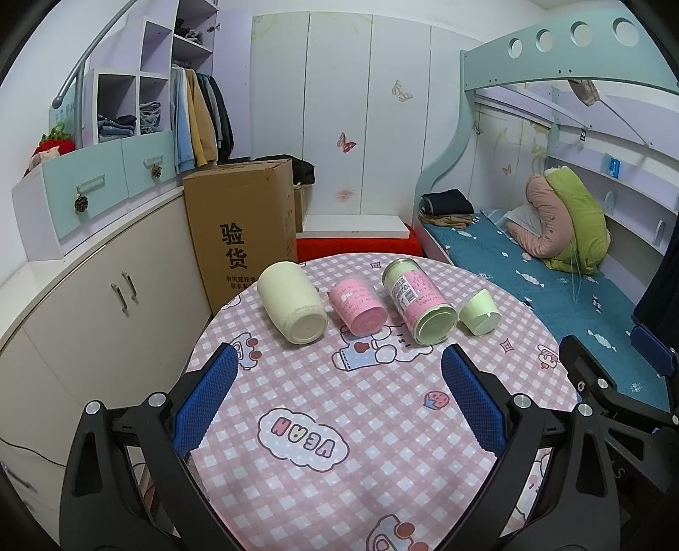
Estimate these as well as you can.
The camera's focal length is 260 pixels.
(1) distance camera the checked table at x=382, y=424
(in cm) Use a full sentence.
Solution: Measured from the camera, the checked table at x=382, y=424 is 23.9 centimeters away.
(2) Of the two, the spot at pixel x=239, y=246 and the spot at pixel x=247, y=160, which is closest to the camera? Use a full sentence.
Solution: The spot at pixel x=239, y=246 and the spot at pixel x=247, y=160 differ in depth, and the closer of them is the spot at pixel x=239, y=246.
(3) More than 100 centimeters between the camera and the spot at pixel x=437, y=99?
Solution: Yes.
